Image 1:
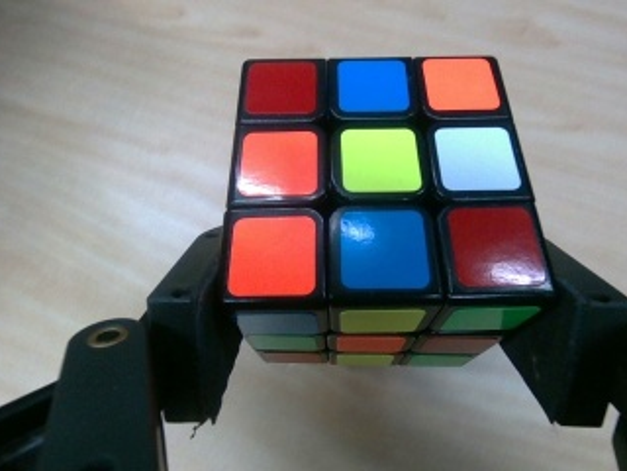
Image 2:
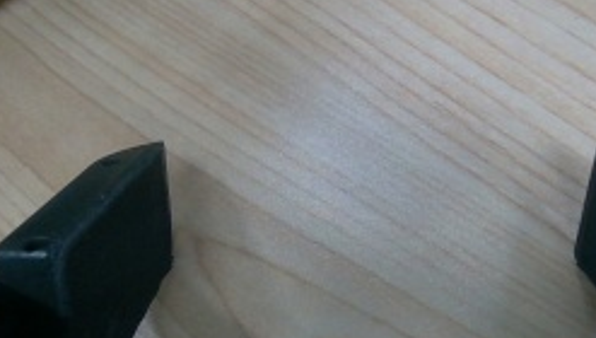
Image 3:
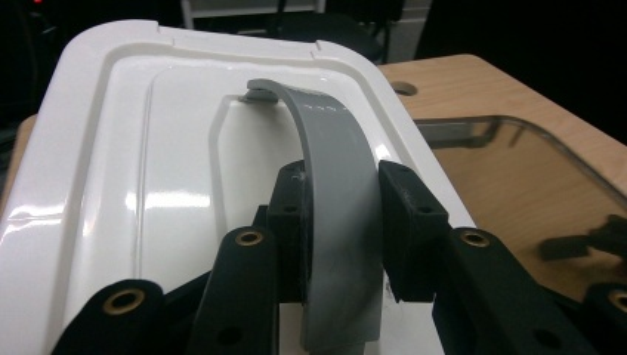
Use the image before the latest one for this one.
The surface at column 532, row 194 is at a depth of 4.2 inches.
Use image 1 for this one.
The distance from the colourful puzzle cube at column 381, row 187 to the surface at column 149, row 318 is 1.7 inches.
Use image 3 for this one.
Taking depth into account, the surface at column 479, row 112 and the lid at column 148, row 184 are 21.1 inches apart.
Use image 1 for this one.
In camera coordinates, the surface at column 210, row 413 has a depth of 2.9 inches.
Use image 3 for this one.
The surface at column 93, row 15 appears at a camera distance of 61.3 inches.
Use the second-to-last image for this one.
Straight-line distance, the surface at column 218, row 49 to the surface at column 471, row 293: 3.1 inches.
